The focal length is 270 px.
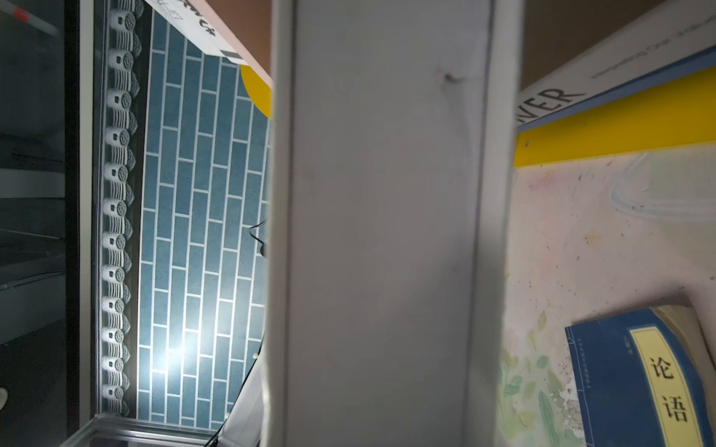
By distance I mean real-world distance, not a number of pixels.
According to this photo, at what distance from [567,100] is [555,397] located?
0.354 meters

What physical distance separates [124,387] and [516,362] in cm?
95.2

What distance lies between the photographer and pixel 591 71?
157 millimetres

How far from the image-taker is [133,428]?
2.339 ft

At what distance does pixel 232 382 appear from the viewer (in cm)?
70.9

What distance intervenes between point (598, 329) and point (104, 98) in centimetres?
100.5

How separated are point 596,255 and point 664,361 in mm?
128

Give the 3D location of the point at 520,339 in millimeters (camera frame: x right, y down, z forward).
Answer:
(270, 181, 428)

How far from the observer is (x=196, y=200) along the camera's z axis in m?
0.671

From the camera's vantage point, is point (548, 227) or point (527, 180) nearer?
point (548, 227)

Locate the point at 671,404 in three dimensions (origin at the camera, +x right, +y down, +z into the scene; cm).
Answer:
(26.4, 14.2, 20.7)

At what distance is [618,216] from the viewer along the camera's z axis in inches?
11.72

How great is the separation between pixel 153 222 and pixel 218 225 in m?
0.160

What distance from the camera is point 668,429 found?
0.205 meters

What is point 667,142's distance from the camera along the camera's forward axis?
0.252 m

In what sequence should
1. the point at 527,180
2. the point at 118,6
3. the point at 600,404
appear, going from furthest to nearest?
the point at 118,6 > the point at 527,180 > the point at 600,404

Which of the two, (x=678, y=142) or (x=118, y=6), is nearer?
(x=678, y=142)

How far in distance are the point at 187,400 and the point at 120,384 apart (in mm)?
180

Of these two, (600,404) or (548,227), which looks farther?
(548,227)

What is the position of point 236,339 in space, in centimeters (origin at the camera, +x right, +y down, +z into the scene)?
(-31.7, 28.6, 69.9)

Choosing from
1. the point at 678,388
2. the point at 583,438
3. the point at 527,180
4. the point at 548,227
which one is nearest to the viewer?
the point at 678,388

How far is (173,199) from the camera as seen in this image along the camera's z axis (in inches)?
26.45

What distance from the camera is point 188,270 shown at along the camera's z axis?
68.5cm
